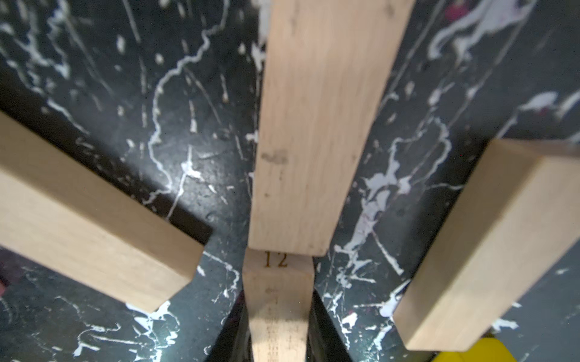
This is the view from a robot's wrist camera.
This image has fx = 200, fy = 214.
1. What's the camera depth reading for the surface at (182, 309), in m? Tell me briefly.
0.101 m or so.
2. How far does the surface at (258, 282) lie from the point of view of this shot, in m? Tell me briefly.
Roughly 0.069 m from the viewpoint.
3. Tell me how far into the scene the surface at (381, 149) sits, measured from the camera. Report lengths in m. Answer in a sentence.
I'd say 0.063 m.
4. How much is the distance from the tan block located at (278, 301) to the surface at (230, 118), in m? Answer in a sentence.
I get 0.060 m.
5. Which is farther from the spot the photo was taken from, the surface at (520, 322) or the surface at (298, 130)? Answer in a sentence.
The more distant is the surface at (520, 322).
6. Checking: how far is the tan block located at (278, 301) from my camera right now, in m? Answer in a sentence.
Its depth is about 0.073 m.
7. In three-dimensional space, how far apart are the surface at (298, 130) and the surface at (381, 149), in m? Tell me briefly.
Close to 0.032 m.
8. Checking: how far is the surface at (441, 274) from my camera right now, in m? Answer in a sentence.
It's 0.075 m away.
